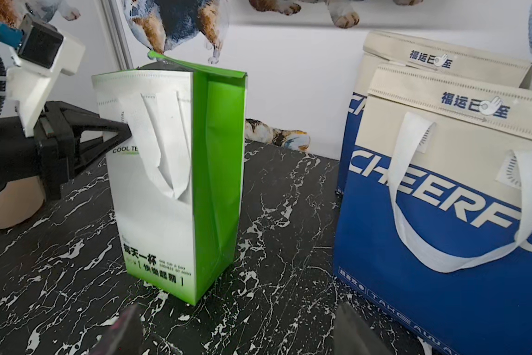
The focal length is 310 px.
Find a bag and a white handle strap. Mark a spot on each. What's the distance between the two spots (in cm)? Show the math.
Bag: at (503, 165), depth ~ 26.1 cm
White handle strap: at (170, 138), depth ~ 32.8 cm
Gap in the image plane ~ 29.6 cm
Depth gap = 32.8 - 26.1 = 6.7 cm
Distance = sqrt(gap in the image plane**2 + depth gap**2) = sqrt(29.6**2 + 6.7**2) = 30.3 cm
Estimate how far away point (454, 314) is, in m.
0.31
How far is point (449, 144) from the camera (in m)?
0.29
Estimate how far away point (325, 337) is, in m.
0.37
